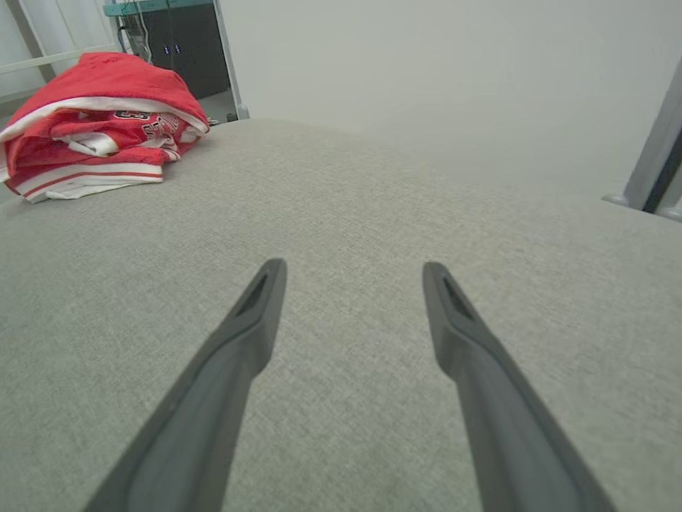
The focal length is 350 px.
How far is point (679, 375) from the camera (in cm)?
15.8
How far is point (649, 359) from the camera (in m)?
0.17
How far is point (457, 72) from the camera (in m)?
0.59
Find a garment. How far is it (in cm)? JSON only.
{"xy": [90, 124], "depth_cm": 32.4}
